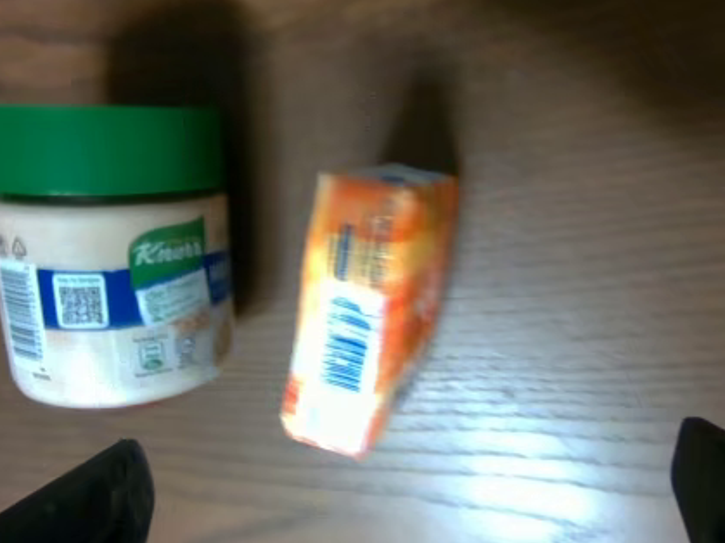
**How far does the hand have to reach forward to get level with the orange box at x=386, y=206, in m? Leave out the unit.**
0.054

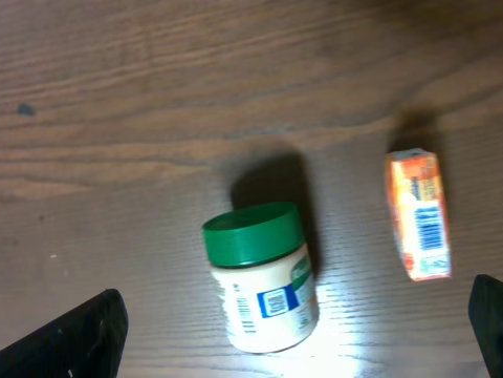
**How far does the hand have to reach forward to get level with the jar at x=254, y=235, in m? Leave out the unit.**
0.099

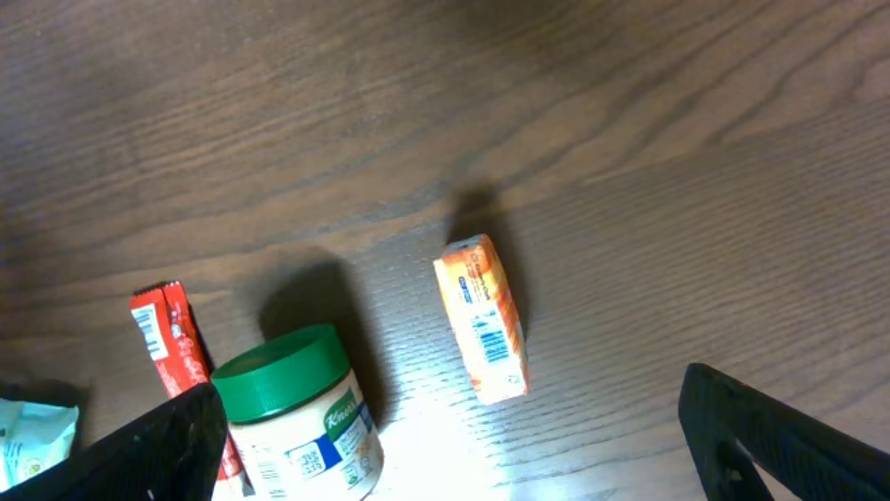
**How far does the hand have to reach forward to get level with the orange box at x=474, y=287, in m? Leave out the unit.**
0.108

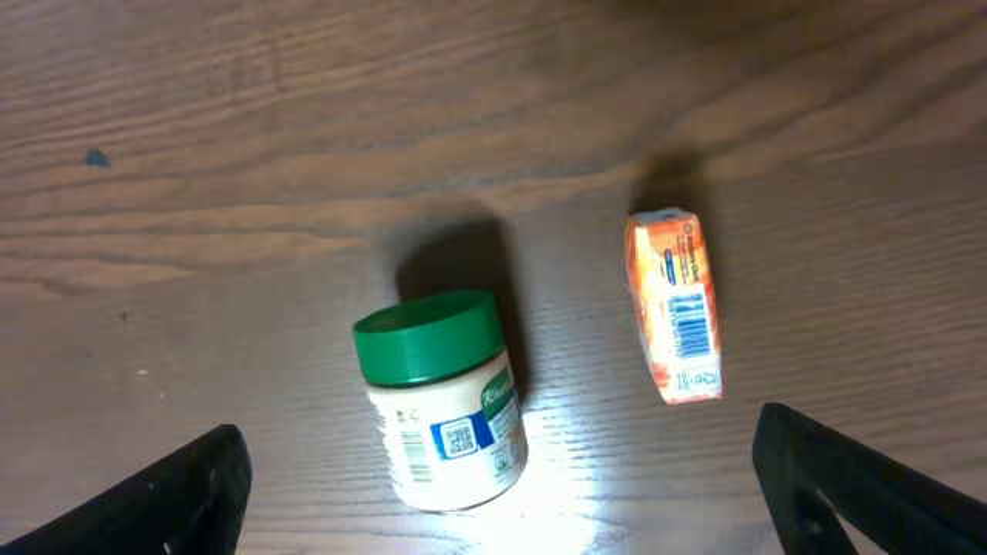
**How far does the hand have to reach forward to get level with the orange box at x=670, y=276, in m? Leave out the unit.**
0.102

